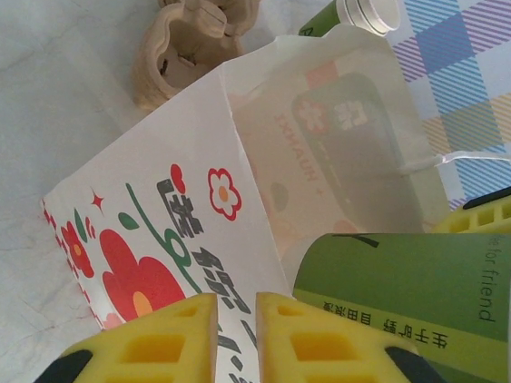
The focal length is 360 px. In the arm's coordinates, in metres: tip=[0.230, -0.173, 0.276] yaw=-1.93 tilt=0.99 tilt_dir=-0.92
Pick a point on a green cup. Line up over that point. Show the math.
Green cup: at (402, 298)
Where the gripper would land: (31, 302)
Gap right in the picture ~ 0.074 m
Gap up in the picture ~ 0.002 m
Picture right, in the arm's axes = (cos(yaw), sin(yaw)) = (cos(-1.93), sin(-1.93)) = (-0.352, -0.936)
Picture up, in the arm's axes = (-sin(yaw), cos(yaw)) = (0.936, -0.352)
Move = gap right * picture right + gap up * picture up = 0.074 * (-0.352, -0.936) + 0.002 * (0.936, -0.352) = (-0.024, -0.070) m
Goal = tip + move = (0.230, -0.173) + (-0.024, -0.070) = (0.206, -0.243) m
Length of the move = sqrt((-0.024)**2 + (-0.070)**2) = 0.074 m
Lined up before the move (within 0.02 m)? 0.074 >= 0.02, so no
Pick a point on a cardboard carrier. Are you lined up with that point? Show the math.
Cardboard carrier: at (194, 30)
Where the gripper would land: (31, 302)
Gap right in the picture ~ 0.089 m
Gap up in the picture ~ 0.257 m
Picture right, in the arm's axes = (cos(yaw), sin(yaw)) = (cos(-1.93), sin(-1.93)) = (-0.352, -0.936)
Picture up, in the arm's axes = (-sin(yaw), cos(yaw)) = (0.936, -0.352)
Move = gap right * picture right + gap up * picture up = 0.089 * (-0.352, -0.936) + 0.257 * (0.936, -0.352) = (0.209, -0.174) m
Goal = tip + move = (0.230, -0.173) + (0.209, -0.174) = (0.439, -0.347) m
Length of the move = sqrt(0.209**2 + (-0.174)**2) = 0.272 m
Lined up (within 0.02 m)? 0.272 >= 0.02, so no
